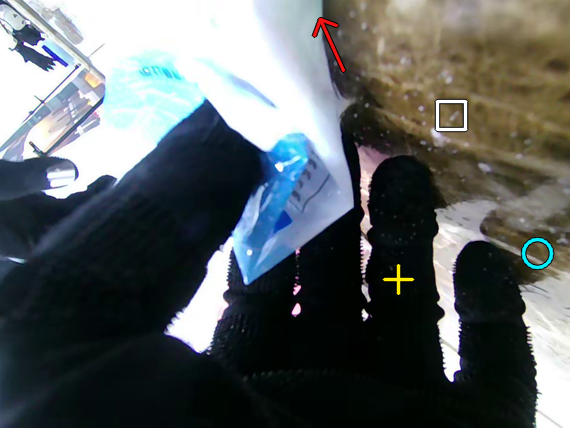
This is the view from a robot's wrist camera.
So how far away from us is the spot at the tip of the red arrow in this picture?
That's 6.4 centimeters.
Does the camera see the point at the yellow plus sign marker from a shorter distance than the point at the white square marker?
no
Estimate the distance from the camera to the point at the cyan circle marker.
Depth: 7.7 centimeters.
